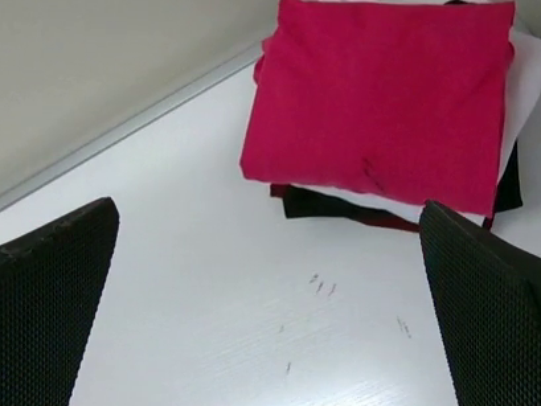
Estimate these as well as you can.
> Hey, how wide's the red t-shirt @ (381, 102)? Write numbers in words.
Twenty-one centimetres.
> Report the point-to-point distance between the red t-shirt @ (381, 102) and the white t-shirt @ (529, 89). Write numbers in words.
Twelve centimetres.
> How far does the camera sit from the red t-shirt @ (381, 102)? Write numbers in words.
Forty-two centimetres.
